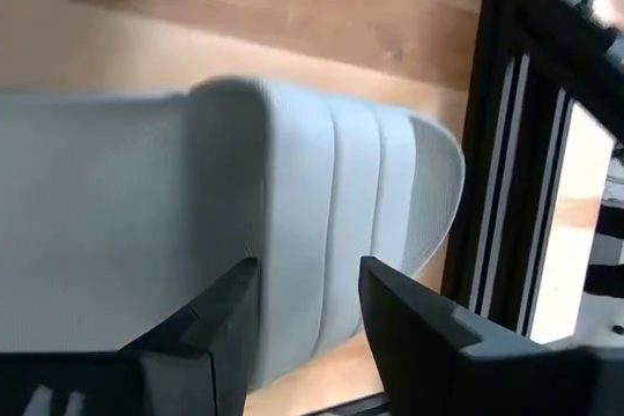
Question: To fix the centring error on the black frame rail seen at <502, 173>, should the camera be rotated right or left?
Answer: right

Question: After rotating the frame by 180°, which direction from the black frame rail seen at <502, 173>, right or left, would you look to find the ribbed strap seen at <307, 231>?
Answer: right

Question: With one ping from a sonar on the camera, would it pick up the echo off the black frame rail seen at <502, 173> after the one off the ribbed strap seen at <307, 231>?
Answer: yes

